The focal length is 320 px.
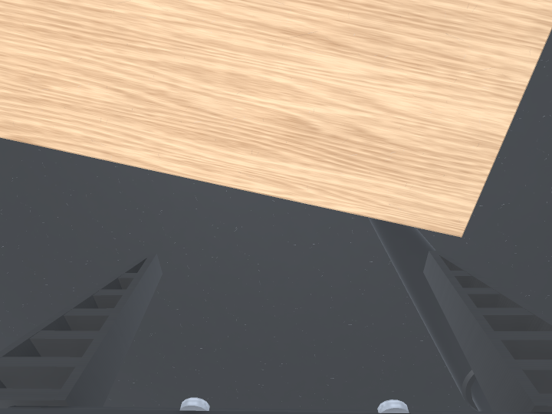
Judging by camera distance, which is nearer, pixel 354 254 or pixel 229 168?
pixel 229 168

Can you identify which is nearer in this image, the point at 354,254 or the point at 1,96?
the point at 1,96

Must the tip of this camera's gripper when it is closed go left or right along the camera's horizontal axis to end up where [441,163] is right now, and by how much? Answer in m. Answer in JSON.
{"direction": "right", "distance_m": 0.161}

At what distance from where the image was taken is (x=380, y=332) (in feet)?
4.03

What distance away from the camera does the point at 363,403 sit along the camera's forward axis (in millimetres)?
1349

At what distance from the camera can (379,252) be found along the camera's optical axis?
1122 mm

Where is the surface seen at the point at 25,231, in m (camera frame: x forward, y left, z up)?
(1.228, 0.971, -0.094)

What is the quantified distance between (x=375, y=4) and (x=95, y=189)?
1145mm

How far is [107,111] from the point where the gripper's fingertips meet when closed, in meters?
0.31

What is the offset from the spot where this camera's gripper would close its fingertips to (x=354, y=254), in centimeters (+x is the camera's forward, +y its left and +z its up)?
(102.3, -27.6, -15.2)

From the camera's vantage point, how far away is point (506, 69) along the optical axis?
286mm

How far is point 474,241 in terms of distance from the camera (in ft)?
3.54

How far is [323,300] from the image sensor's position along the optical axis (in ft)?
3.95

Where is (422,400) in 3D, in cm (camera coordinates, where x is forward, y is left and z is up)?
(131.5, -60.7, -80.5)

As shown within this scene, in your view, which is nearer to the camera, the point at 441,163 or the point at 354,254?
the point at 441,163

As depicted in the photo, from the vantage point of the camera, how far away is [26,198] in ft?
3.88

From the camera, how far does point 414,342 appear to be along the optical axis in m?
1.23

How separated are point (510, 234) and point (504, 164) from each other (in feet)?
0.81

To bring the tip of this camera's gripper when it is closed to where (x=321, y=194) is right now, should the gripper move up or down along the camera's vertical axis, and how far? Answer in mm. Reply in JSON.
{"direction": "up", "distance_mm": 33}

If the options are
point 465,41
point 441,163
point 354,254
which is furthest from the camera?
point 354,254

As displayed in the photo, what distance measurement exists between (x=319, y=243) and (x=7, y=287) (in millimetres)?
1311

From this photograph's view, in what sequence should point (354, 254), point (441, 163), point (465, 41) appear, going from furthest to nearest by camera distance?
point (354, 254)
point (441, 163)
point (465, 41)

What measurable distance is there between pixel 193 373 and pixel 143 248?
0.62 metres

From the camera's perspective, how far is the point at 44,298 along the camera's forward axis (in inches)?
52.19

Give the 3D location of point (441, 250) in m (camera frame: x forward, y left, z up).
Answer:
(1.099, -0.576, -0.150)

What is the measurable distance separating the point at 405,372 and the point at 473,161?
4.085 feet

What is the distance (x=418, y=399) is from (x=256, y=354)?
698mm
